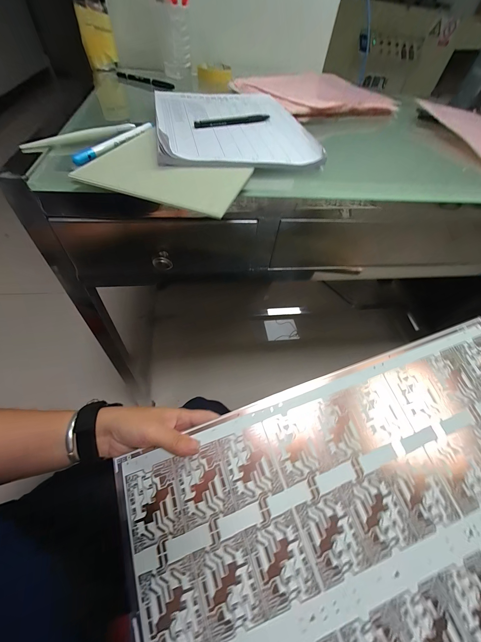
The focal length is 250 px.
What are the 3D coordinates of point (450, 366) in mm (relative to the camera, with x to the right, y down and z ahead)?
(264, 57, 316)

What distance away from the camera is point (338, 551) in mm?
243

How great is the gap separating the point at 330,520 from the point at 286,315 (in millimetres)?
783

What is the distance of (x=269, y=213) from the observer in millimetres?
327

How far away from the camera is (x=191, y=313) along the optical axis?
946 mm

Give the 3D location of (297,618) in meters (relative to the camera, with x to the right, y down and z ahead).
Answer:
(0.051, 0.264, 0.224)

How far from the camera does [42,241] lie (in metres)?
0.314

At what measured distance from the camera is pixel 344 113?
1.639 feet

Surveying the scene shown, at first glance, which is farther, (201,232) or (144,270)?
(144,270)

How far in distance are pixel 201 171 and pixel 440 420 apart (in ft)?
1.338

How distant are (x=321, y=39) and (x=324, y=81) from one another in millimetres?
303

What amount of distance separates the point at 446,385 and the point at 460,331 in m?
0.079

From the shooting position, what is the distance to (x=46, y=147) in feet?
1.005

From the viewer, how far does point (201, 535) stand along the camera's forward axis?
0.246 meters

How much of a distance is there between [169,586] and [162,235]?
0.377 m

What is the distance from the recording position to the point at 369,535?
0.814ft

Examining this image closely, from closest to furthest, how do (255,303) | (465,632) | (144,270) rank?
(465,632) < (144,270) < (255,303)

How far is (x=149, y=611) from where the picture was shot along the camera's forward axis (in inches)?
8.92

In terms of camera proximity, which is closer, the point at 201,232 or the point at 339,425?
the point at 339,425

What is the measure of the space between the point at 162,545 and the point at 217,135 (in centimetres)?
53.2

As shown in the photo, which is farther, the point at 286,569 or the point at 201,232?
the point at 201,232

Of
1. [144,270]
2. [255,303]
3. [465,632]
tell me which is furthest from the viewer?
[255,303]

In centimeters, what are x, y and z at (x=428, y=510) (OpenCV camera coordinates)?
(19.2, 19.3, 25.8)
